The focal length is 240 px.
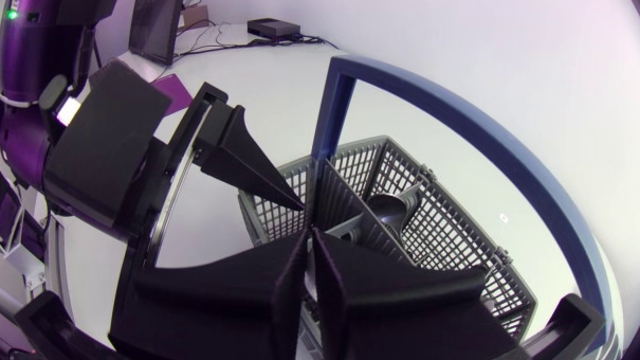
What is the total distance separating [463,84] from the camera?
0.514 meters

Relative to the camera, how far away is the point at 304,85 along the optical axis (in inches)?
21.24

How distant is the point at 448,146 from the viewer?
0.434 metres

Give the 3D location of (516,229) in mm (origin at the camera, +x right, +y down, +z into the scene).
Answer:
(339, 88, 305)

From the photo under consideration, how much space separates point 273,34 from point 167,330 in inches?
36.96

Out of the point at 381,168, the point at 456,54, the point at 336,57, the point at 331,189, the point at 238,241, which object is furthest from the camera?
the point at 456,54

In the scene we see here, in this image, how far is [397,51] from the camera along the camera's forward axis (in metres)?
0.619

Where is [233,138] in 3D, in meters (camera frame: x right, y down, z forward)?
(-0.051, -0.024, 0.133)

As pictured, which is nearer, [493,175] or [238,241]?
[238,241]

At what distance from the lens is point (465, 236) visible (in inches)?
6.42

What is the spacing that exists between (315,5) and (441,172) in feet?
2.552

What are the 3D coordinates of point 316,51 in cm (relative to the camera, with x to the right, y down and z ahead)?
(-0.8, -43.6, 73.5)

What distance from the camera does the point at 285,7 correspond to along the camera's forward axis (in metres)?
0.865

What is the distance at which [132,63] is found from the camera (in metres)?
0.663

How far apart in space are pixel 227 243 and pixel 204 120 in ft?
0.587

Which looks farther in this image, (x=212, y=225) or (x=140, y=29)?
(x=140, y=29)

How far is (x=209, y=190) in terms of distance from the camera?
30.9 centimetres

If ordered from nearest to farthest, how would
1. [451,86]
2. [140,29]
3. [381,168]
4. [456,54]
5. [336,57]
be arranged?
[336,57], [381,168], [456,54], [451,86], [140,29]

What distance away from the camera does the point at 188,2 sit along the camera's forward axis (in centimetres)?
76.9

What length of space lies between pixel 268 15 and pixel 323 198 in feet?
3.831

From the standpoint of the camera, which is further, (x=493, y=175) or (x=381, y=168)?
(x=493, y=175)

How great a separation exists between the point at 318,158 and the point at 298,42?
2.528ft

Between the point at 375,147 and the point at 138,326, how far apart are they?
20.8 centimetres
